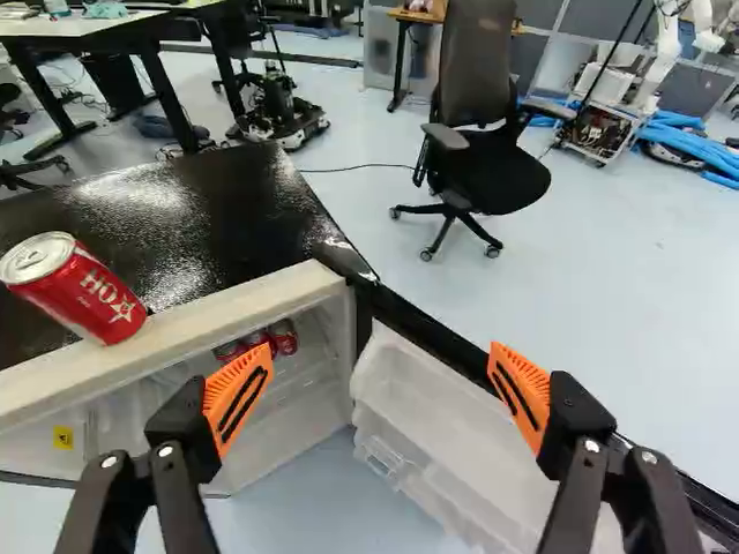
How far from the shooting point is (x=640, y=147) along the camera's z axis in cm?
256.6

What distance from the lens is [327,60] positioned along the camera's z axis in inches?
142.04

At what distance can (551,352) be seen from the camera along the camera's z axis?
1.202m

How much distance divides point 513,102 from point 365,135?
1.375 meters

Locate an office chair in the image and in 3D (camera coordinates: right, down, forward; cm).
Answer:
(492, 174), at (48.4, -48.7, 119.3)

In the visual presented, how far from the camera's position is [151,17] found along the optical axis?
1253 mm

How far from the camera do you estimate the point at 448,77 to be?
110.6 centimetres

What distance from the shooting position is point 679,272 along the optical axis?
156.1 cm

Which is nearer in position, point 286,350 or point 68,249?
point 68,249

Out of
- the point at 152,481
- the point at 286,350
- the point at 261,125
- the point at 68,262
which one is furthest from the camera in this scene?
the point at 261,125

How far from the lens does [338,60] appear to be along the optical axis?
3613 mm

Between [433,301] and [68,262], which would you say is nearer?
[68,262]

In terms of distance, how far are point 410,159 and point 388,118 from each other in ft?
2.588

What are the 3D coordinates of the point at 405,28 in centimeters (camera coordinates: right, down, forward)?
(21.6, -224.0, 235.2)

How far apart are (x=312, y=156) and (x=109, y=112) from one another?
202.8 cm

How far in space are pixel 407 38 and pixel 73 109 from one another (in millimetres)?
3193

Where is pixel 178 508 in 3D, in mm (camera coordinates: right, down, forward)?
(-64, 70, 85)

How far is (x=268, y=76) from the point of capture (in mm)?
1967
